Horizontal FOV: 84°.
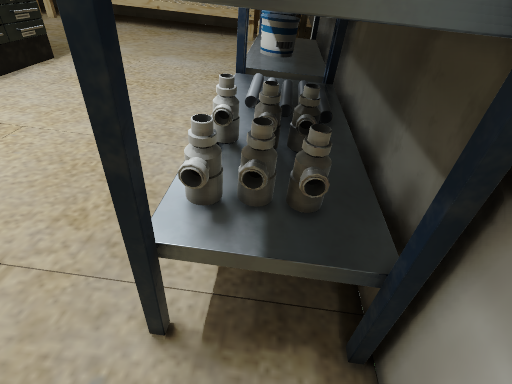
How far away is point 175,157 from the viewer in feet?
3.367

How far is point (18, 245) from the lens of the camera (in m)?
0.664

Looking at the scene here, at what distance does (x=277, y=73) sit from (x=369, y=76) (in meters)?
0.566

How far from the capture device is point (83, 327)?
531mm

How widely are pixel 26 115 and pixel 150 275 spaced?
46.70 inches

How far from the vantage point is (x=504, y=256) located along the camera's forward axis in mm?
281

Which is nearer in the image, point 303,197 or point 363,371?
point 303,197

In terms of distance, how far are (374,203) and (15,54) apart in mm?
2023

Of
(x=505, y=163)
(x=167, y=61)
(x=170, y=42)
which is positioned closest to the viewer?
(x=505, y=163)

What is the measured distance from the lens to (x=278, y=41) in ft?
4.631

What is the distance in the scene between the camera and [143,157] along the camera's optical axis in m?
1.008

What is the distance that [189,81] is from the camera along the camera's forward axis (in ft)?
5.632

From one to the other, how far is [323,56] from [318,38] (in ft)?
1.502

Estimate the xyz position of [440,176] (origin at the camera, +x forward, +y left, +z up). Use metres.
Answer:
(0.400, -0.258, 0.022)

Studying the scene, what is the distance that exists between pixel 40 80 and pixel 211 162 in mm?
1607

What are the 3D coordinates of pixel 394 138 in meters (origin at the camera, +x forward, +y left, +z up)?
(0.565, -0.274, 0.106)

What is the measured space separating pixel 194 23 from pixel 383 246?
12.576 feet

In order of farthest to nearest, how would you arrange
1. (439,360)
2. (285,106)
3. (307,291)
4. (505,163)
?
(285,106)
(307,291)
(439,360)
(505,163)

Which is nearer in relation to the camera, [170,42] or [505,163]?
[505,163]

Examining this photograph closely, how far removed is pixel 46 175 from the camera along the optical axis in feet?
2.884

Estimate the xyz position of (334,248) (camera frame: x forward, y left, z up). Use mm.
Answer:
(445, -122, -88)

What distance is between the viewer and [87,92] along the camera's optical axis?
0.259 metres

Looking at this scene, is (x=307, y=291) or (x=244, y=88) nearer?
(x=307, y=291)
